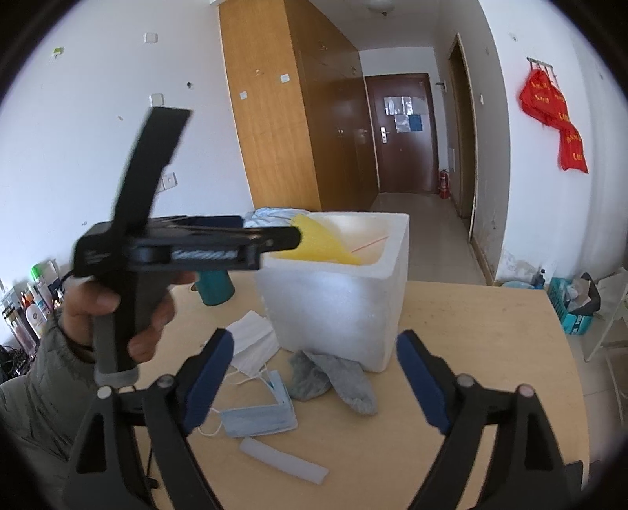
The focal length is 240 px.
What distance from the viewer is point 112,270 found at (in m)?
0.103

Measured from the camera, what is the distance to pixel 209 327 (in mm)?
444

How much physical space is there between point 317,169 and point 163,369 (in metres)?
1.559

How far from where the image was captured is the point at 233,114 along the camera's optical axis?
4.945 ft

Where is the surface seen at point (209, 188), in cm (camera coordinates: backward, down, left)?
(-144.6, -52.7, 70.5)

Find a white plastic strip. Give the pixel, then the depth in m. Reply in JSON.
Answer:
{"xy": [282, 459], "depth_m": 0.206}

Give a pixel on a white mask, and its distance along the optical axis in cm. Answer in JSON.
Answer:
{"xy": [251, 341], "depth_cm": 38.7}

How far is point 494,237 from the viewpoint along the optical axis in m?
1.337

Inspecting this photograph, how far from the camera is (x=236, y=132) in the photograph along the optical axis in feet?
5.184

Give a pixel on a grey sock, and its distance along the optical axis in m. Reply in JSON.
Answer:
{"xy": [333, 378], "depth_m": 0.271}

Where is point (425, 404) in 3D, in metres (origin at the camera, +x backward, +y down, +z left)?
(-0.076, 0.054, -0.043)

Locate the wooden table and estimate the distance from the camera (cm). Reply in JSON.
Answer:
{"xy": [471, 333], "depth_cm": 31.6}

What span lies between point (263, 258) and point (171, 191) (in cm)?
125.4

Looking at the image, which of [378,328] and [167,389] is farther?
[378,328]

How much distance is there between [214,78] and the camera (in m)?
1.242

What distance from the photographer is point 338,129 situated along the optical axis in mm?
1933

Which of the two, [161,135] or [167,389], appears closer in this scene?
[167,389]

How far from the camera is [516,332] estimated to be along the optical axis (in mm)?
285

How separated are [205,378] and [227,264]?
0.067 metres

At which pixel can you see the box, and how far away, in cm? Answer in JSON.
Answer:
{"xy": [333, 306], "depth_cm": 26.4}

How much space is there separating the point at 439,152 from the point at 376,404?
393.4 cm

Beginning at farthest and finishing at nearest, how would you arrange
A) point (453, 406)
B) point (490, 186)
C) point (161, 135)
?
point (490, 186) → point (161, 135) → point (453, 406)
